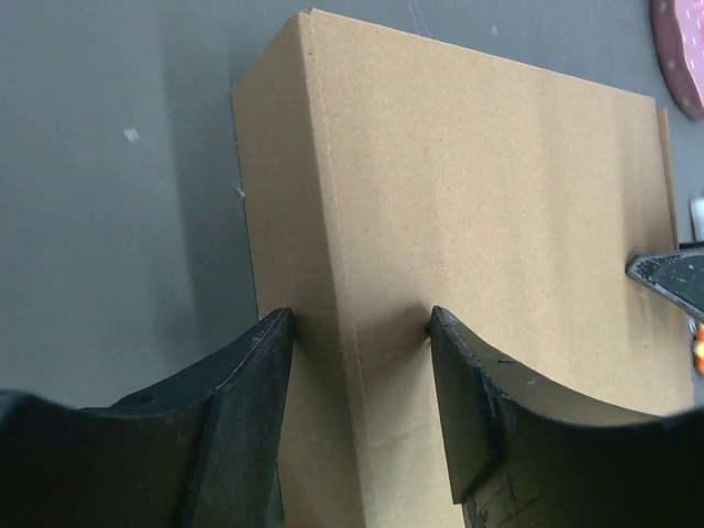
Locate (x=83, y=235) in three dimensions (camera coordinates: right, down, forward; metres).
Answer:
(-0.090, -0.010, 0.140)

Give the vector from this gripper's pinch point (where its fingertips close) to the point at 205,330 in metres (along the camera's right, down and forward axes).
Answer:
(-0.058, 0.005, 0.011)

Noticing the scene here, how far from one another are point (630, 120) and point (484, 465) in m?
0.241

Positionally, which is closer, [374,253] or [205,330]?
[374,253]

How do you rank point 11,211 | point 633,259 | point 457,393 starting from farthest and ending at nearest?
point 633,259
point 11,211
point 457,393

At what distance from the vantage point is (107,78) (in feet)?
0.482

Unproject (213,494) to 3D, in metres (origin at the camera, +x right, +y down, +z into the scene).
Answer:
(-0.024, 0.039, 0.073)

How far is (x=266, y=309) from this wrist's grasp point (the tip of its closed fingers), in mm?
40

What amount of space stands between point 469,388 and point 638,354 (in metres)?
0.197

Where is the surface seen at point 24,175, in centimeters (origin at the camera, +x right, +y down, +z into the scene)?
(-10.4, -2.8, 13.2)

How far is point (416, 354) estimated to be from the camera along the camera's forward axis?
5.72 inches

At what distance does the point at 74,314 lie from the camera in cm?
13.7

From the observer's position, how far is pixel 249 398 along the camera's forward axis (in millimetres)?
92

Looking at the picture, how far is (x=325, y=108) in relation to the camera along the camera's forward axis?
0.132 meters

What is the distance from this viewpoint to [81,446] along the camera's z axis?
44 millimetres

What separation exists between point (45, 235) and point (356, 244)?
0.323 ft

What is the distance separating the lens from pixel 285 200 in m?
0.146

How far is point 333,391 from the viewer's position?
135mm

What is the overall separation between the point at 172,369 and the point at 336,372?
63mm

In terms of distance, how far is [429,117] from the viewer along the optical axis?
0.509 feet

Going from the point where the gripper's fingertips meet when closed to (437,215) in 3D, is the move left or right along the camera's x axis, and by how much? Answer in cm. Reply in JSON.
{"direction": "right", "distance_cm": 2.8}

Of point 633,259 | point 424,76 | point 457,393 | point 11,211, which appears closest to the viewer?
point 457,393

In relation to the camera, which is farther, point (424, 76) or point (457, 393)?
point (424, 76)

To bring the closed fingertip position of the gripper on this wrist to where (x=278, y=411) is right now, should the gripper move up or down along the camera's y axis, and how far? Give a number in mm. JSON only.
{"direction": "down", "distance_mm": 23}

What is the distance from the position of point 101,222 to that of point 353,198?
8.6 centimetres

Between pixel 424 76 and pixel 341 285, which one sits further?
pixel 424 76

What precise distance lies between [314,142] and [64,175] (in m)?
0.083
